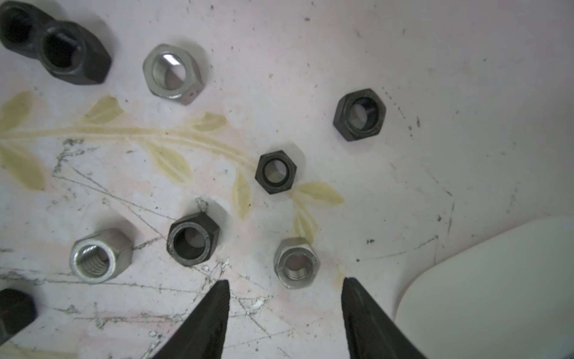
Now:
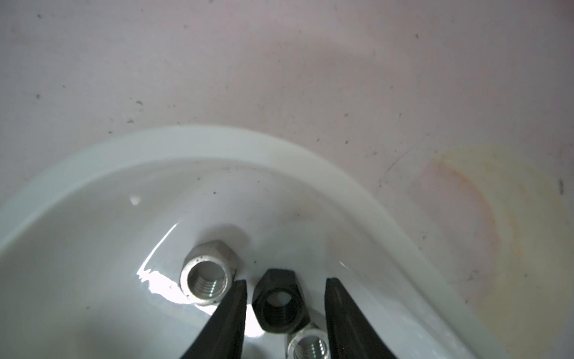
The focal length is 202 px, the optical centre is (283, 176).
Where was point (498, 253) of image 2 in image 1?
out of view
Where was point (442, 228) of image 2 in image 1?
out of view
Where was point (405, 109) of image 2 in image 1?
out of view
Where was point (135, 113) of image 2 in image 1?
[511, 149]
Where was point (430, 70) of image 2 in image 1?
out of view
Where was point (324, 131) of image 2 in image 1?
out of view
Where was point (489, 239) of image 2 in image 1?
out of view
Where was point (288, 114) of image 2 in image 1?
out of view
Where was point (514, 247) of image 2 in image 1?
out of view
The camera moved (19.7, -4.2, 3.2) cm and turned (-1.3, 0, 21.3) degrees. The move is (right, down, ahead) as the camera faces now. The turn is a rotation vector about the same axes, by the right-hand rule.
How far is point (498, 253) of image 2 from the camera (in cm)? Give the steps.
In image 1: out of view, so can't triangulate
Estimated depth ≈ 11.8 cm
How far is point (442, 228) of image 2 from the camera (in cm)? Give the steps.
In image 1: out of view, so can't triangulate
Estimated depth ≈ 11.3 cm
